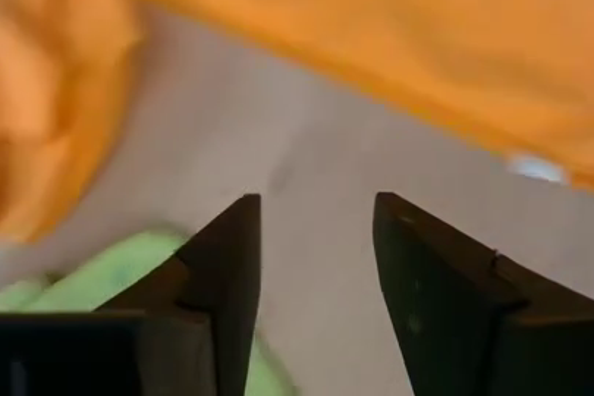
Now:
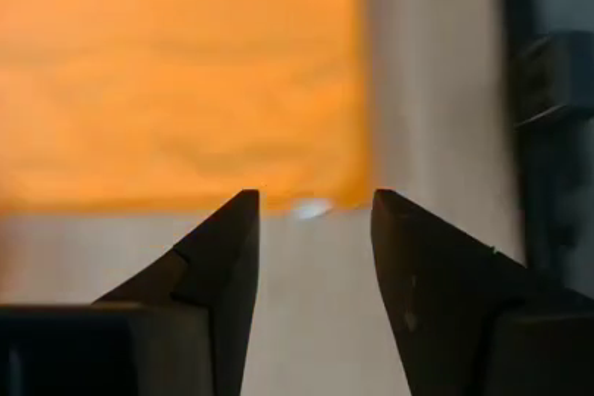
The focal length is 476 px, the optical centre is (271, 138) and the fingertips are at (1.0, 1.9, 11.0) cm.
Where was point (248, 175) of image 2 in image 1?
[488, 97]
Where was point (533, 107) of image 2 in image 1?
out of view
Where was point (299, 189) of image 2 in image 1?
[538, 143]
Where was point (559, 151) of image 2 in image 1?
out of view
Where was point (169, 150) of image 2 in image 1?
[403, 21]
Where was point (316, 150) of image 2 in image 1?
[586, 102]
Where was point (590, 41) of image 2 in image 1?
out of view
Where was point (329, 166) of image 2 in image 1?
out of view
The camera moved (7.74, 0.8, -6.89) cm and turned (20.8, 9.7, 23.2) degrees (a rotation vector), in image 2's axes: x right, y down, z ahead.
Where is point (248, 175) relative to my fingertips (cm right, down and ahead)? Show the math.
Match in image 1: (488, 97)
Lens distortion: small
With the camera's turn undone = (488, 97) rotated by (-20.8, -9.7, -23.2) degrees = (401, 202)
Disparity in x = 401 - 248 = 153 px
Pixels from centre = 401 - 271 = 130 px
Depth = (focal length · move right - pixels from centre · move ahead) / disparity = (476 · 7.74 - 130 · (-6.89)) / 153 = (3684.24 - (-895.7)) / 153 = 4579.94 / 153 = 29.9 cm
Right of the camera = (x - centre x) · depth / focal length = (248 - 271) · 29.9 / 476 = -1.4 cm
Down from the camera = (y - centre y) · depth / focal length = (175 - 138) · 29.9 / 476 = 2.3 cm
From the fingertips = (right, down, depth) - fingertips = (-1.4, 2.3, 29.9) - (1.0, 1.9, 11.0) = (-2.4, 0.4, 18.9) cm
Between the fingers? no
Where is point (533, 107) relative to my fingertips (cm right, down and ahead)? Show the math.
Match in image 1: out of view, so can't triangulate
Estimated depth ≈ 28.0 cm
Right of the camera = (x - centre x) · depth / focal length = (533 - 271) · 28.0 / 476 = 15.4 cm
Down from the camera = (y - centre y) · depth / focal length = (107 - 138) · 28.0 / 476 = -1.8 cm
From the fingertips = (right, down, depth) - fingertips = (15.4, -1.8, 28.0) - (1.0, 1.9, 11.0) = (14.4, -3.7, 17.0) cm
Between the fingers? no
